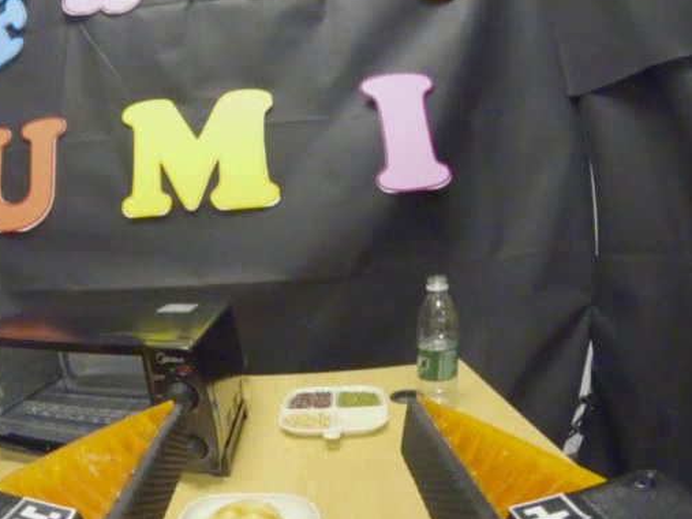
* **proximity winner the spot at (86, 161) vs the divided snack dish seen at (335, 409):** The divided snack dish seen at (335, 409).
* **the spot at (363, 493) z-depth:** 0.419 metres.
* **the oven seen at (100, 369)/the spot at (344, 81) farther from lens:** The spot at (344, 81).
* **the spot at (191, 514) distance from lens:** 0.366 metres.
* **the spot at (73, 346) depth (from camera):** 0.393 metres.
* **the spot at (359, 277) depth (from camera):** 0.923 metres.
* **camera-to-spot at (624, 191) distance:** 0.814 metres.
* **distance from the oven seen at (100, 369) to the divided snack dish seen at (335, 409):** 0.375 metres.
